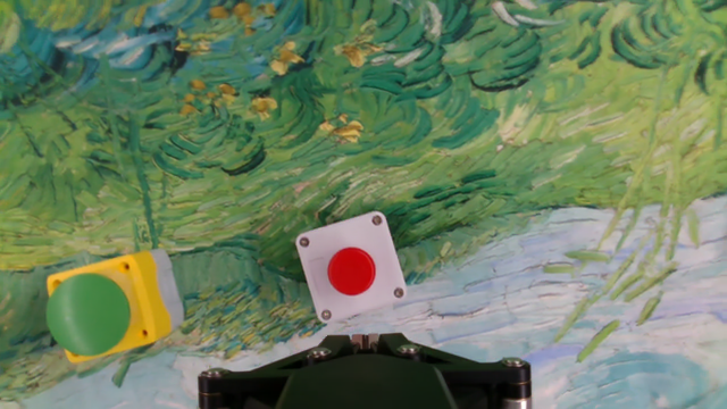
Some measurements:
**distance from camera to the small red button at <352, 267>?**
371 mm

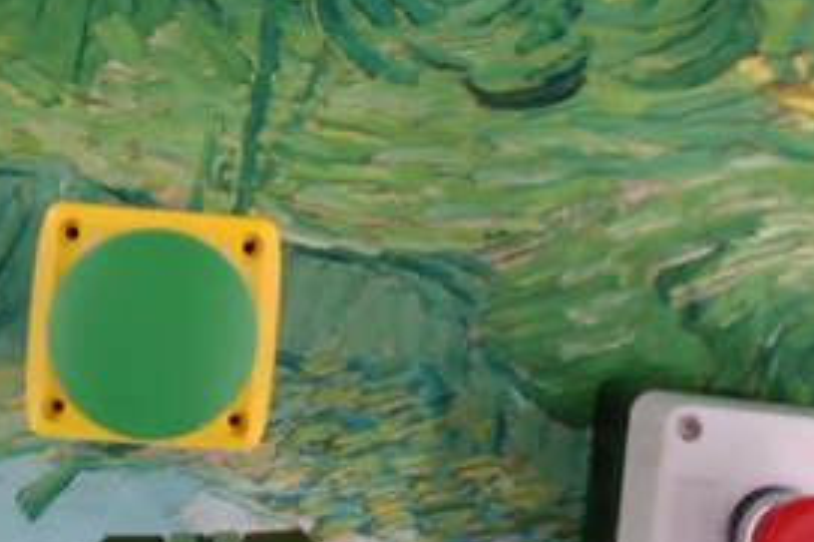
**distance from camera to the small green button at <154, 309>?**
385 mm

